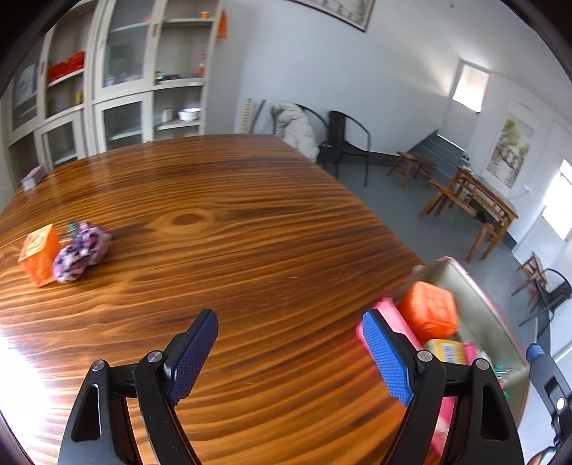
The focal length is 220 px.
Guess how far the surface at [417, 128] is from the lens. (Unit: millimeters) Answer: Close to 2808 mm.
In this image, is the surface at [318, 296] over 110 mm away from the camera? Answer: yes
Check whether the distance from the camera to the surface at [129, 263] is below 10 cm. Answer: no
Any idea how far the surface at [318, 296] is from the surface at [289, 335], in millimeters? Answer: approx 60 mm
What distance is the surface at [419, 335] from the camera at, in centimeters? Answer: It's about 18.2 cm away.
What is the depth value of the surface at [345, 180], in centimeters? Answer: Estimated at 232.7 cm.
